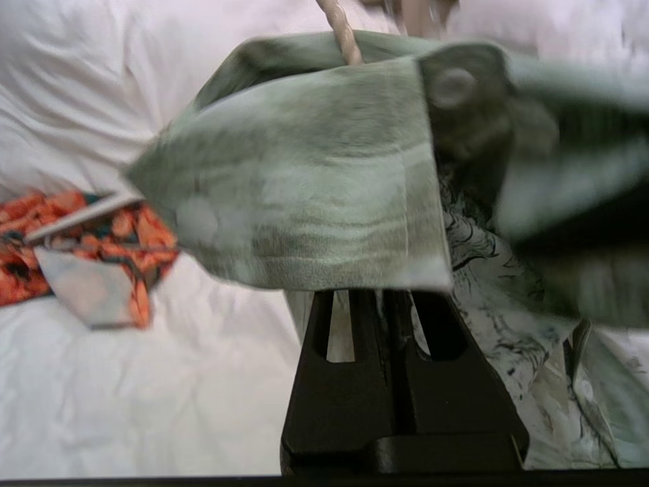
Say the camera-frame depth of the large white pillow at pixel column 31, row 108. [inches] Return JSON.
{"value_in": 33.6}
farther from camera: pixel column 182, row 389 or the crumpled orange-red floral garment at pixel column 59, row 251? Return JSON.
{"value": "crumpled orange-red floral garment at pixel column 59, row 251"}
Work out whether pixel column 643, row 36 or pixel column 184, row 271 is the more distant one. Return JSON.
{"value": "pixel column 643, row 36"}
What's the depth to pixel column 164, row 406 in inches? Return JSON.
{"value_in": 18.7}
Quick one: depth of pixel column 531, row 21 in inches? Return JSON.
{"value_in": 46.7}
